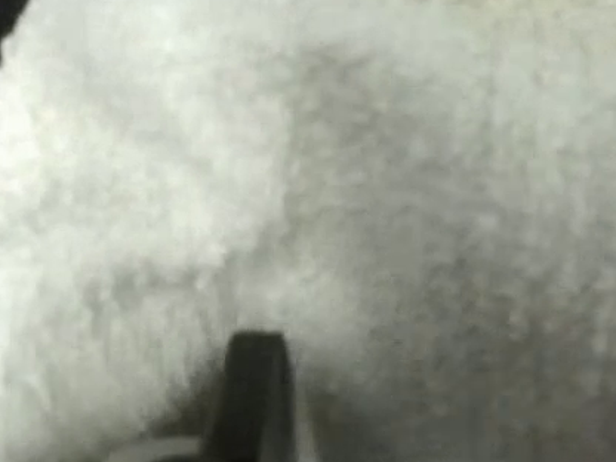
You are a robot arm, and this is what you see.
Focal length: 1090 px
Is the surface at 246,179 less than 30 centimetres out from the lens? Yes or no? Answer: Yes.
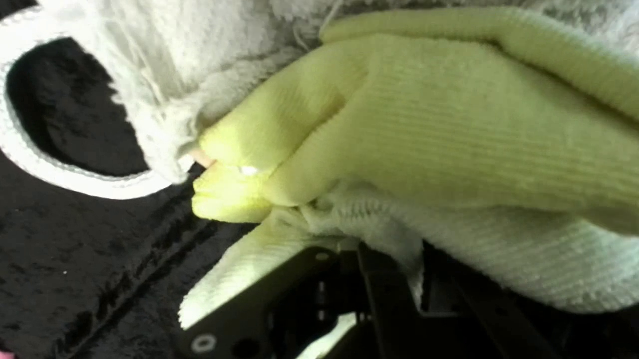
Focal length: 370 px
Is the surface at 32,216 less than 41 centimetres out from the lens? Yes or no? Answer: Yes.
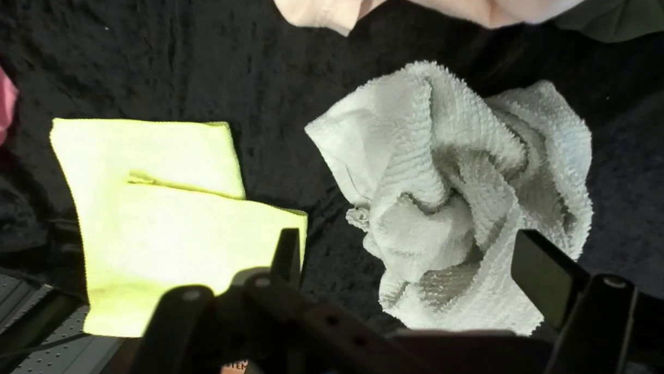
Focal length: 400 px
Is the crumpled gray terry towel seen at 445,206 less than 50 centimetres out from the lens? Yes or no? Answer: Yes.
